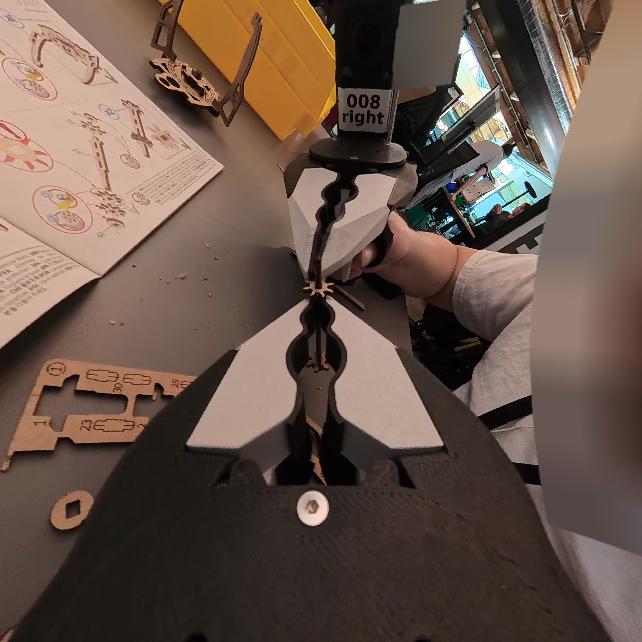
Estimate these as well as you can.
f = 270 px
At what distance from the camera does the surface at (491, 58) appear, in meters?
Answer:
4.68
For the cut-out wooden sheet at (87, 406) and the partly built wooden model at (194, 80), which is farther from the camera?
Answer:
partly built wooden model
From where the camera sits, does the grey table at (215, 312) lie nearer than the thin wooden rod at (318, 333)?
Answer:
No.
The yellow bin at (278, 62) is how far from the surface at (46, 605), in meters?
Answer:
0.41
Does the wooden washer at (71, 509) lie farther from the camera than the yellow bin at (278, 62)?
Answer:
No.
